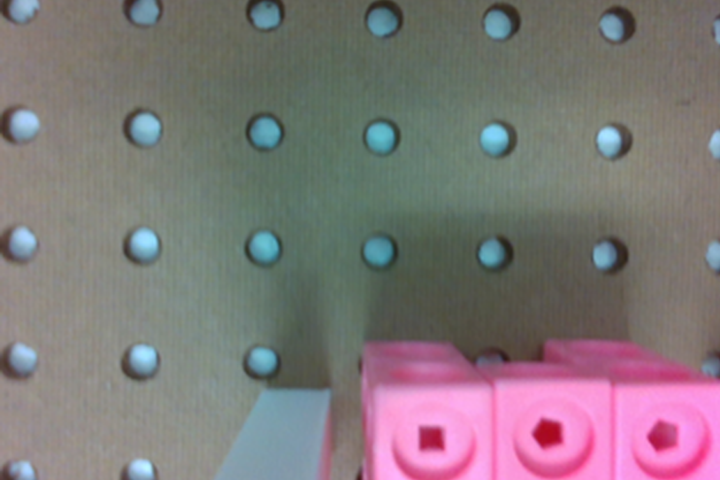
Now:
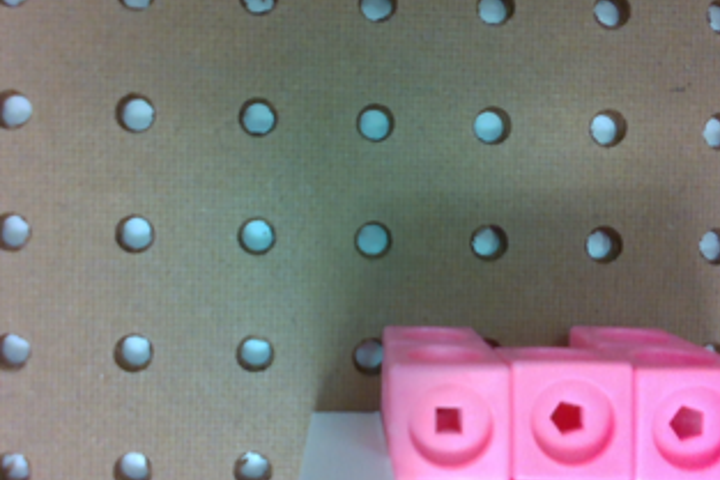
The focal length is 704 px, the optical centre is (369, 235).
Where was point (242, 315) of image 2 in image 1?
[249, 327]
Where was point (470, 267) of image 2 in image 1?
[476, 278]
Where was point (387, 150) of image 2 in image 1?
[393, 164]
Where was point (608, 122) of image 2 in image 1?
[613, 136]
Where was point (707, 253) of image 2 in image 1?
[713, 263]
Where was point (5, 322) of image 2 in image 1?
[12, 332]
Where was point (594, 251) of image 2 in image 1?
[600, 261]
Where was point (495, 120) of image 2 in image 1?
[501, 134]
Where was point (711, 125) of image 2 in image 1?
[717, 137]
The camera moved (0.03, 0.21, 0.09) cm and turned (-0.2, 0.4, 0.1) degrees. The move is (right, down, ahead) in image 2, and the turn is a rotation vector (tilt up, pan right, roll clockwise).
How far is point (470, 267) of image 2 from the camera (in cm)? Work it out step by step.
In image 1: (476, 278)
Lens distortion: small
Without the rotation = (476, 278) rotated by (0.2, -0.4, -0.1) degrees = (471, 275)
Disparity in y = 275 − 267 = 8 px, too small to triangulate
Estimated depth ≈ 15.4 cm
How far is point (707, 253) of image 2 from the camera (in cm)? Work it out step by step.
In image 1: (713, 263)
Lens distortion: small
Without the rotation = (713, 263) rotated by (0.2, -0.4, -0.1) degrees = (707, 260)
Disparity in y = 260 − 253 = 7 px, too small to triangulate
Estimated depth ≈ 15.9 cm
